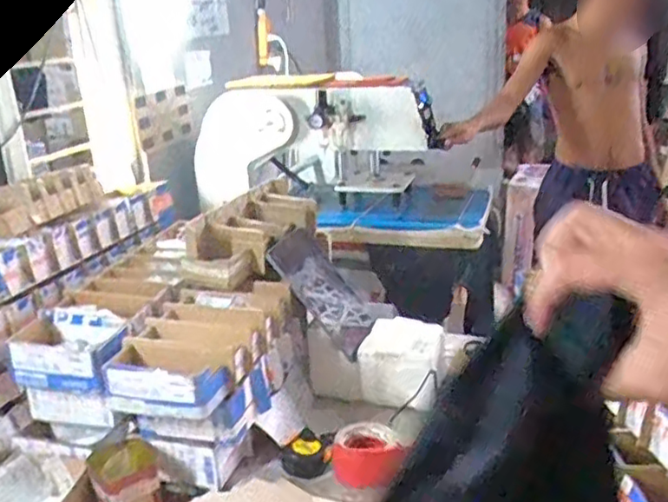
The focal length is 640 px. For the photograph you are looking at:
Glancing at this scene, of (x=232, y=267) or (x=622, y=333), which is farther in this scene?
(x=232, y=267)

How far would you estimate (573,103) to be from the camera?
210.9cm

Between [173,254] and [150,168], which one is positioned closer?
[173,254]

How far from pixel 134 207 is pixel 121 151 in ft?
1.257

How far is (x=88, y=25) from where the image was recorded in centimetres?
162.4

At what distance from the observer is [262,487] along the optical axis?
0.974 meters

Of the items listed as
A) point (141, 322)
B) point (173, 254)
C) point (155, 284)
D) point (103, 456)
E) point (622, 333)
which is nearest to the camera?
point (622, 333)

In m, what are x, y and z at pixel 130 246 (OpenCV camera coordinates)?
(-0.448, -0.011, 1.418)

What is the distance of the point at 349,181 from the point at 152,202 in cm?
60.7

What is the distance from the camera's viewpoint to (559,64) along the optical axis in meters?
1.934

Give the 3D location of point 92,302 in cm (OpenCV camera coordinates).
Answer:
(-43.4, 9.3, 115.5)

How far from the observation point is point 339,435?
41.81 inches

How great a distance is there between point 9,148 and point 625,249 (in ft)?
4.327

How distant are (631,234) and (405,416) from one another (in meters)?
0.911

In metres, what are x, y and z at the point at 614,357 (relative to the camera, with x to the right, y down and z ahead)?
(0.141, 0.053, 0.323)

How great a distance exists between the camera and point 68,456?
99.6 centimetres

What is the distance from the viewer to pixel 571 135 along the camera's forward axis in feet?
7.730

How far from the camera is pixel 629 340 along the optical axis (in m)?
0.323

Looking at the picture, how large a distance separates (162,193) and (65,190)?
281mm

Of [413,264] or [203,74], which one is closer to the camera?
[413,264]

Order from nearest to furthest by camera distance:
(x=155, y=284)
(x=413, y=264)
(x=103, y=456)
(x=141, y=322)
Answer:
(x=103, y=456), (x=141, y=322), (x=155, y=284), (x=413, y=264)

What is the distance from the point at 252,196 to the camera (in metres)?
1.391

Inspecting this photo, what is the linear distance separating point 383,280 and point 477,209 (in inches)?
15.06
